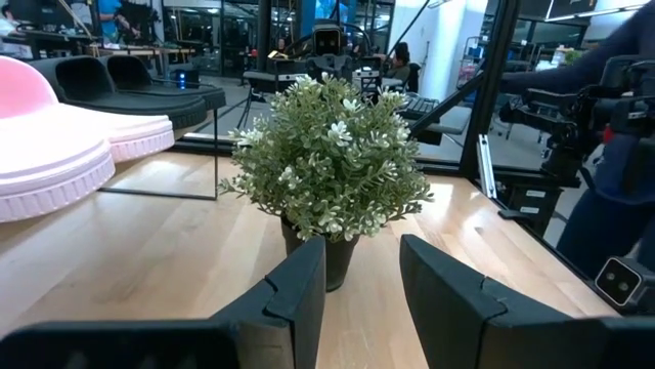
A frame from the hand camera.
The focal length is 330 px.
What distance is the pink slides near (56, 154) from the camera at?
A) 176 millimetres
B) 81 millimetres
A) 176 millimetres
Gripper needs to face the pink slides near (56, 154). What's the shift across and up/down?
A) right: 157 millimetres; up: 12 millimetres
B) left: 157 millimetres; up: 12 millimetres
B) left: 157 millimetres; up: 12 millimetres
